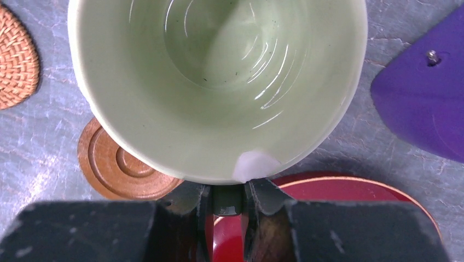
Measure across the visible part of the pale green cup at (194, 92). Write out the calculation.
Physical size: about 9.3 cm
Edges: (82, 92), (354, 92)
Size in pixels = 354 - 82 = 272 px
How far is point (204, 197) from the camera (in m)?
0.08
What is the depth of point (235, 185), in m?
0.10
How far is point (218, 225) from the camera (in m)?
0.27
